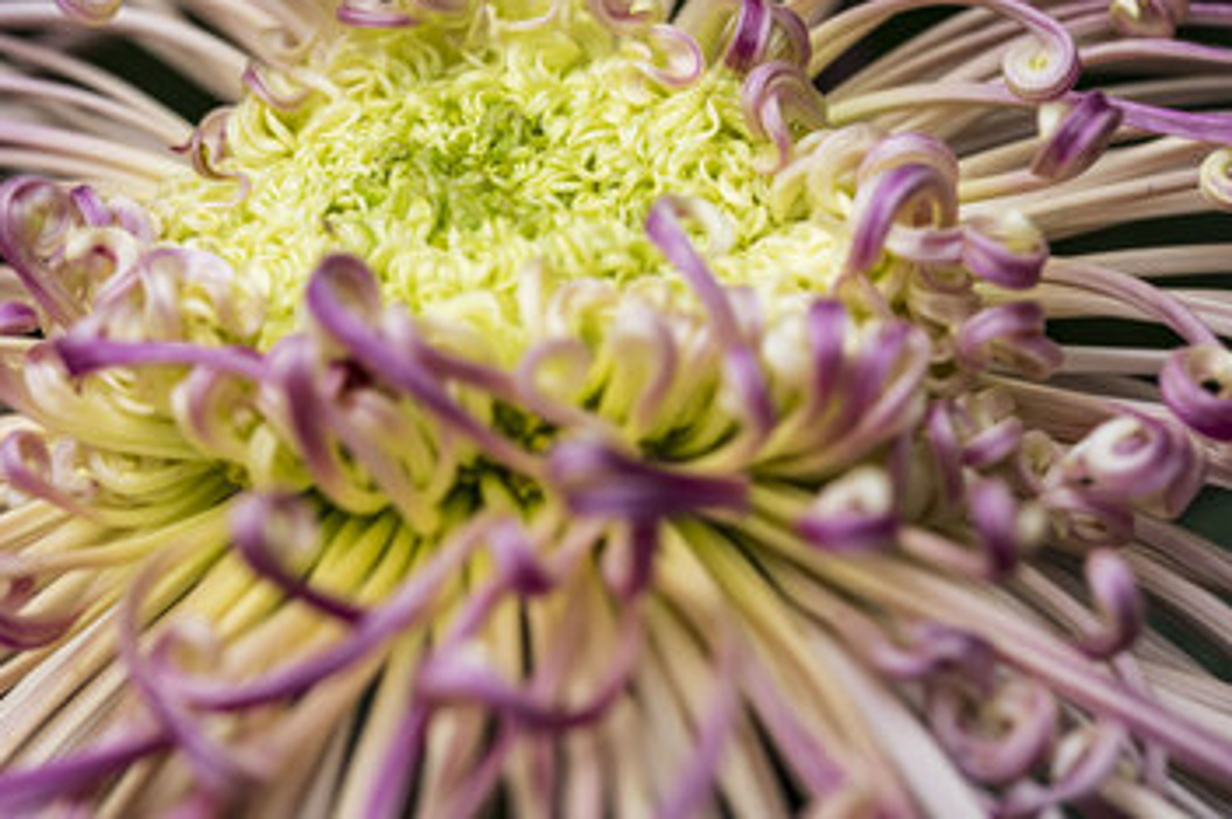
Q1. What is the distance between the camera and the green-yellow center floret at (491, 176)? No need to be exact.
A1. About 7 inches.

